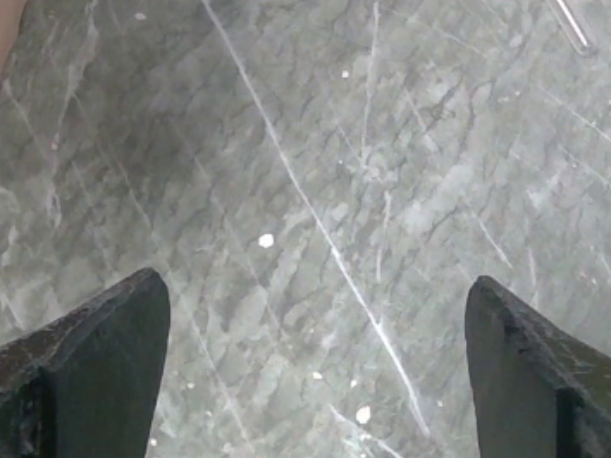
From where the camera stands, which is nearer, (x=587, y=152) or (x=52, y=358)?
(x=52, y=358)

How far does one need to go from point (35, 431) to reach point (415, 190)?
1.008ft

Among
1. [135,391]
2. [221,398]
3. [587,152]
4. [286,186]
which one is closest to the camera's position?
[135,391]

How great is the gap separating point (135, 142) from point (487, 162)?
18.1cm

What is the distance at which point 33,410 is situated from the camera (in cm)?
8.8

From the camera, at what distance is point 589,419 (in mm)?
77

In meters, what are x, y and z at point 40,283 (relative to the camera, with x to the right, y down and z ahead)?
(-0.120, 0.024, 0.346)

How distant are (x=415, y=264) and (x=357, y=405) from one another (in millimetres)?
75

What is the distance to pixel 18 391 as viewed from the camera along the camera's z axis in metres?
0.087

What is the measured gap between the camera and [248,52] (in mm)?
382

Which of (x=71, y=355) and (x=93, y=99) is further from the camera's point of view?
(x=93, y=99)

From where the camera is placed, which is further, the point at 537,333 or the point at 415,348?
the point at 415,348

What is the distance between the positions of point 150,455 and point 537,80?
10.88 inches

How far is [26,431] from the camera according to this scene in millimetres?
86

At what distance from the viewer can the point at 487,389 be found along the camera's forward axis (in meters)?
0.125

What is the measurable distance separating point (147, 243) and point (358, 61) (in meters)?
0.144

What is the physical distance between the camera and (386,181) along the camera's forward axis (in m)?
0.378

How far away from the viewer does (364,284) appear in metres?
0.366

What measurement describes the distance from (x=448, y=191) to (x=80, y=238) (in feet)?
0.599

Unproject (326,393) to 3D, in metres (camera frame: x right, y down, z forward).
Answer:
(0.010, 0.077, 0.353)

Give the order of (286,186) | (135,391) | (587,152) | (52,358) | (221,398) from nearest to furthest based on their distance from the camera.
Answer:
(52,358), (135,391), (221,398), (286,186), (587,152)

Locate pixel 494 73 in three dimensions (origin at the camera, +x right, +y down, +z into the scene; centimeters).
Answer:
(10.4, -8.5, 39.9)

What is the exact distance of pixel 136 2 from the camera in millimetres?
378
